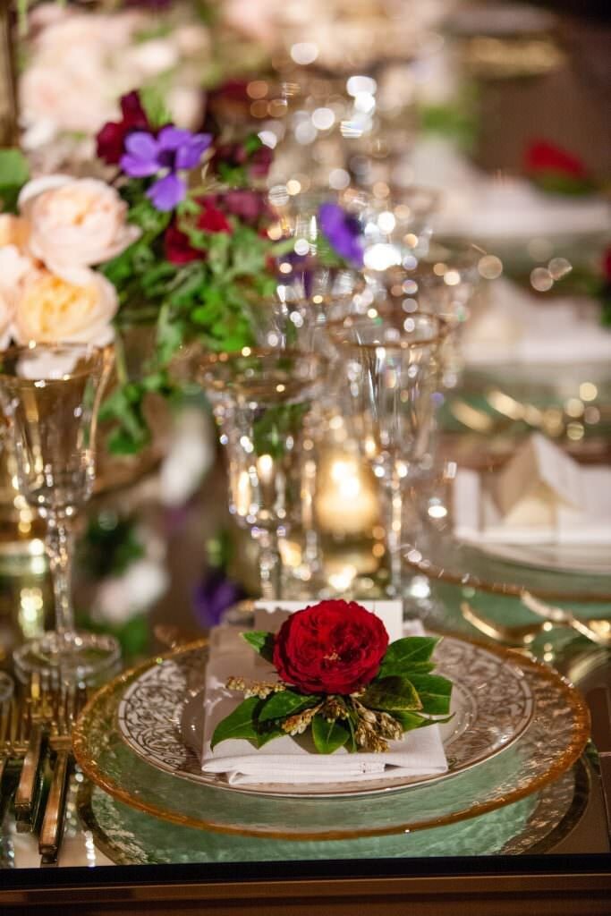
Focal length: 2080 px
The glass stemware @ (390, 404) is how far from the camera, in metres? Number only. 1.53
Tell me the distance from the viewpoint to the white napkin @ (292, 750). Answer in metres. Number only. 1.26
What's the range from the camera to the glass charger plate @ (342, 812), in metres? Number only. 1.24
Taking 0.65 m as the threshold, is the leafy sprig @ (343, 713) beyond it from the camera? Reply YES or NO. YES
